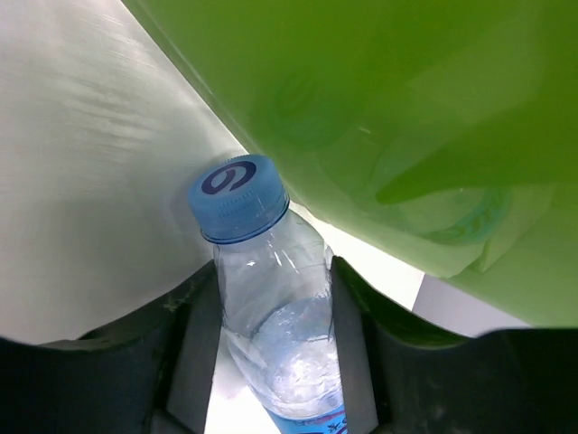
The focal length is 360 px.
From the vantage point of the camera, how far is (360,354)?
8.3cm

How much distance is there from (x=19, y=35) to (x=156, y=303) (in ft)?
0.242

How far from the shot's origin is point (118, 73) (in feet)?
0.342

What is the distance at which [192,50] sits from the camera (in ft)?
0.355

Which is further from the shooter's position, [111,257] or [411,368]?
[111,257]

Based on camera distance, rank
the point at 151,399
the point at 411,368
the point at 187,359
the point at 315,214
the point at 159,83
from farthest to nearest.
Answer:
1. the point at 315,214
2. the point at 159,83
3. the point at 187,359
4. the point at 151,399
5. the point at 411,368

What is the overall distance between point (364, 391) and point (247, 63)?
0.087 meters

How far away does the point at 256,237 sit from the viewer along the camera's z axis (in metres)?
0.123

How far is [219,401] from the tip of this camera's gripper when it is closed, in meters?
0.099

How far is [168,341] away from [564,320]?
131 millimetres

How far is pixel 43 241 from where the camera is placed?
10.4 cm

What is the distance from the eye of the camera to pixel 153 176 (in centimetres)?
12.3

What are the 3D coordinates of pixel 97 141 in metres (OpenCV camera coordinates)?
(-0.058, -0.023, 0.106)

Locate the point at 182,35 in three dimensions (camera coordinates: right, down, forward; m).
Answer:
(-0.032, -0.054, 0.104)

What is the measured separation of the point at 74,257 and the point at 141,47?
6.8 centimetres

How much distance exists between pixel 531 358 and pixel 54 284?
0.123 meters

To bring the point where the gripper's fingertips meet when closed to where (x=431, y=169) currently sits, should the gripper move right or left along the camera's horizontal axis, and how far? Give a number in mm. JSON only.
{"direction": "right", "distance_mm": 41}

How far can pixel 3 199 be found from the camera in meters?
0.093

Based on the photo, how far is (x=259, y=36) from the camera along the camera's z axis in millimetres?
84

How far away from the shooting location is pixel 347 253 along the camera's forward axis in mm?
253

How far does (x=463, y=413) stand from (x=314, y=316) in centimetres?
9.6

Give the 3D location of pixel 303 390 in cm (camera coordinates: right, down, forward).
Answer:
(0.5, 6.9, 14.3)

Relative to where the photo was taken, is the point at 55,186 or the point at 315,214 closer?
the point at 55,186

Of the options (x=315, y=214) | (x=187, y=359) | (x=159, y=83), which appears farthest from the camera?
(x=315, y=214)

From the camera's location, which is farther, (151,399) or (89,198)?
(89,198)

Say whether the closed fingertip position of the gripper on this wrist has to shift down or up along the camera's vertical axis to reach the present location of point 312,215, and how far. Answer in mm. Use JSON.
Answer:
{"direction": "up", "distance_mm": 22}

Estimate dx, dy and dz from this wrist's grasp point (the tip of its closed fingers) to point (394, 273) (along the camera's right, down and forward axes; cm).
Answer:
(10.4, 3.2, 19.1)
